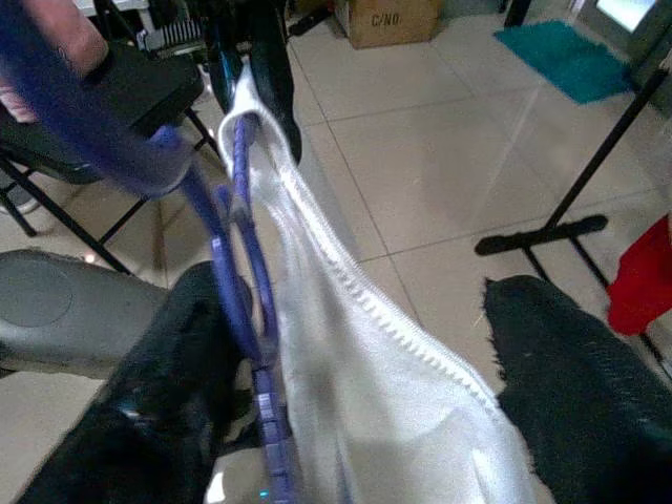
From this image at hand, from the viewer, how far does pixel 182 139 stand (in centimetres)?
6.5

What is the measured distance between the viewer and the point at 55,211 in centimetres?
87.4

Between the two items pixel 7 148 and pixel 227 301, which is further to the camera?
pixel 7 148

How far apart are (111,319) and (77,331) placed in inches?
0.94

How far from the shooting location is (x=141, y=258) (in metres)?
1.025

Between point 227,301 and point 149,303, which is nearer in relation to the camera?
point 227,301

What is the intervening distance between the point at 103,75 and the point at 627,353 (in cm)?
105.8

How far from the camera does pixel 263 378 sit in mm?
79

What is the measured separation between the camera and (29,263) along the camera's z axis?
30.4 cm

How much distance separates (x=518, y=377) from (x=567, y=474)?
1.8 cm

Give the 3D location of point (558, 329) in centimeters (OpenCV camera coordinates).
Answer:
(3.8, 1.4, 7.3)

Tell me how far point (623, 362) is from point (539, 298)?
2.0 cm

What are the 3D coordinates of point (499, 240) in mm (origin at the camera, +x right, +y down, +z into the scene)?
(394, -17, 1019)

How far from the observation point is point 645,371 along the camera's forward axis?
6.3 cm

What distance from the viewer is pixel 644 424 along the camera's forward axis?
0.055 metres

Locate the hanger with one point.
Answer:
[236, 253]

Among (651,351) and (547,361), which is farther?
(651,351)

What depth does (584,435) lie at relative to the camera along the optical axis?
0.062m
